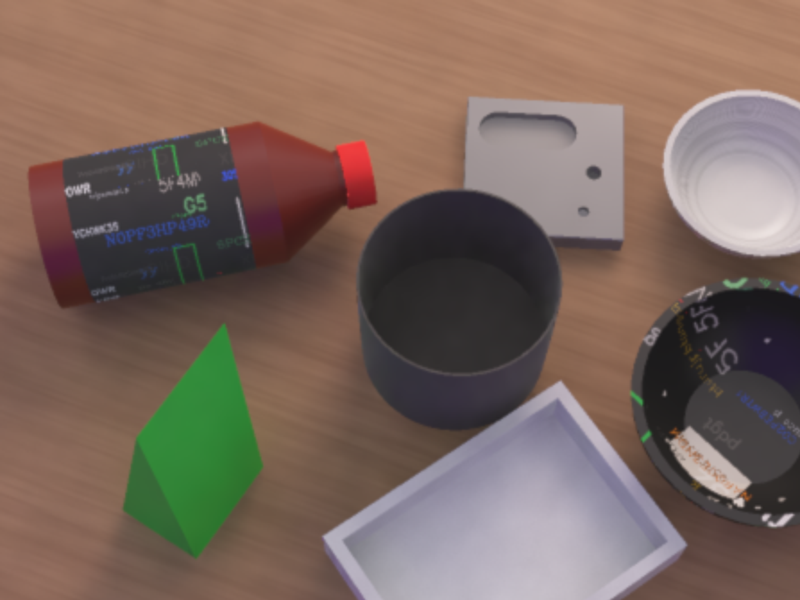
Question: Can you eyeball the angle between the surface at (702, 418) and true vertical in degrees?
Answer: 90°

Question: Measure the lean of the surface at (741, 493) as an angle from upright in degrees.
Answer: 46°

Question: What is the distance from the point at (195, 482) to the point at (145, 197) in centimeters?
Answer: 13.4 cm

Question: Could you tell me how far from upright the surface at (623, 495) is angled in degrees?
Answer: 5°

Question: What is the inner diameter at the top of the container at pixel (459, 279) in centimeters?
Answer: 8.5 cm

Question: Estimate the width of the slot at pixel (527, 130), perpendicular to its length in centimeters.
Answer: 1.9 cm

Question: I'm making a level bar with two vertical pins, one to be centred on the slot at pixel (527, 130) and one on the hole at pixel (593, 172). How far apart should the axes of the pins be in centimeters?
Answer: 3.8 cm

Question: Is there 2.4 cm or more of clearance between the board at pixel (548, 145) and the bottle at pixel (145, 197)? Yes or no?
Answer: Yes

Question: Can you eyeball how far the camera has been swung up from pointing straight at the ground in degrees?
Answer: 24°

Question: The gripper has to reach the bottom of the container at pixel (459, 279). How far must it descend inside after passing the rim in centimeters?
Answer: 6.5 cm

